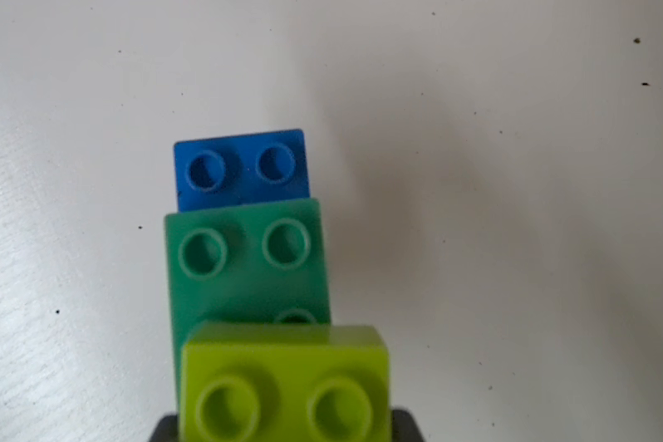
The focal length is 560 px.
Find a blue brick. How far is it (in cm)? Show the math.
Pixel: (238, 170)
Opposite edges: (175, 177), (306, 163)
Size in the image = √((306 − 175)² + (177 − 163)²) = 132 px
Physical size ≈ 2.8 cm
Depth = focal length × physical size ÷ size in the image = 560 × 2.8 ÷ 132 = 11.9 cm
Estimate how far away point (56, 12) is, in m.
0.23
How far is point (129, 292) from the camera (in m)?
0.22
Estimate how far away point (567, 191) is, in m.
0.23
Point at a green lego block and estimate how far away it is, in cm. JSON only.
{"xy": [287, 391], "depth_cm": 8.3}
